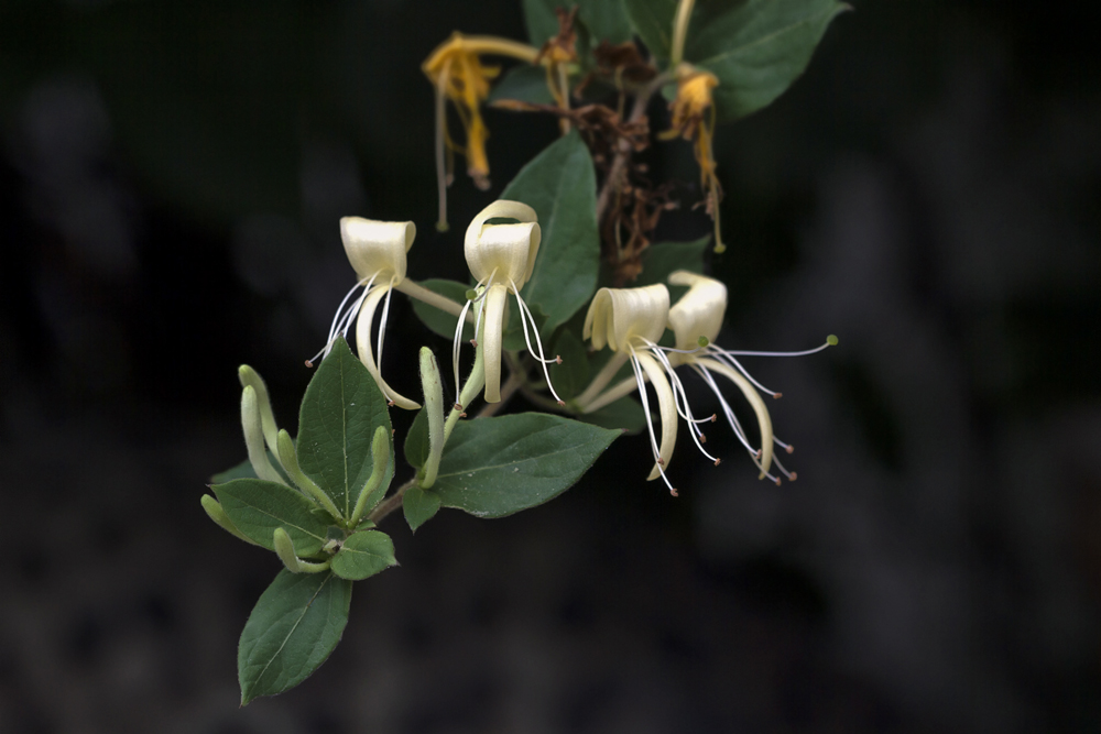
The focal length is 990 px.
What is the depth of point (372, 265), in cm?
14.2
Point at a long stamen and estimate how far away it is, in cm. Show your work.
Pixel: (650, 420)
Opposite edges: (631, 348), (673, 495)
Size in pixels = sqrt((673 - 631)^2 + (495 - 348)^2) = 153 px
Actual size ≈ 2.2 cm
Distance = focal length * actual size / size in pixels = 990 * 2.2 / 153 = 14.2 cm
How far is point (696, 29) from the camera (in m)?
0.189
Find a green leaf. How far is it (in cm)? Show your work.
Pixel: (560, 227)
Opposite edges: (560, 139), (563, 321)
Size in pixels = sqrt((563 - 560)^2 + (321 - 139)^2) = 182 px
Actual size ≈ 3.0 cm
Distance = focal length * actual size / size in pixels = 990 * 3.0 / 182 = 16.3 cm
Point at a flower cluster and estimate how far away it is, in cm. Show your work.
Pixel: (607, 324)
Opposite edges: (351, 258), (778, 394)
Size in pixels = sqrt((778 - 351)^2 + (394 - 258)^2) = 448 px
Actual size ≈ 6.5 cm
Distance = focal length * actual size / size in pixels = 990 * 6.5 / 448 = 14.4 cm
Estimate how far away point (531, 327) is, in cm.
14.8
